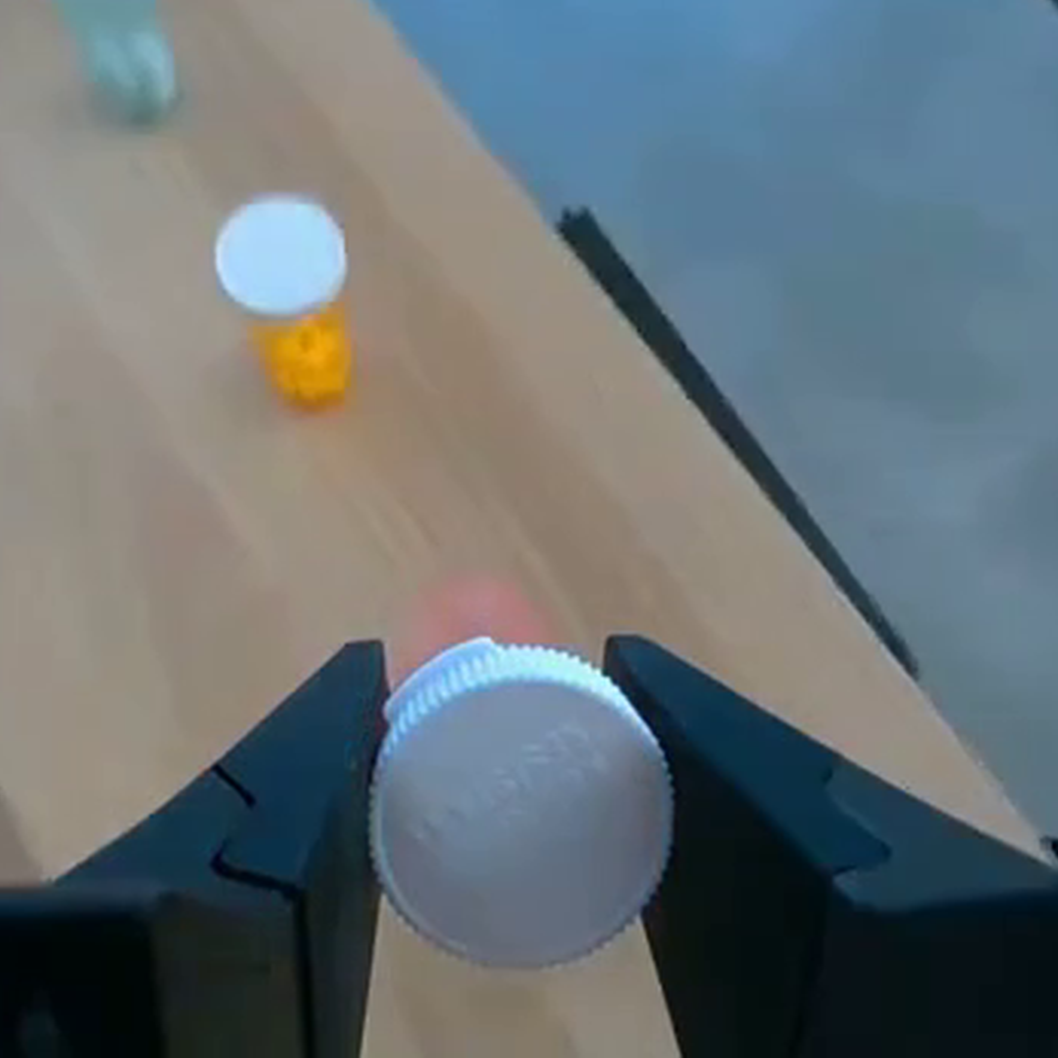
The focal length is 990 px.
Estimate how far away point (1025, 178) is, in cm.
137.3
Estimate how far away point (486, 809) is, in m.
0.083
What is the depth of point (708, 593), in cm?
24.6
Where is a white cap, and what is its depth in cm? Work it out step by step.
Location: (519, 815)
Edge pixels: (497, 963), (547, 650)
Size in pixels = √((547 - 497)² + (963 - 650)²) = 317 px
True size ≈ 2.7 cm
Distance = focal length × true size / size in pixels = 990 × 2.7 / 317 = 8.4 cm
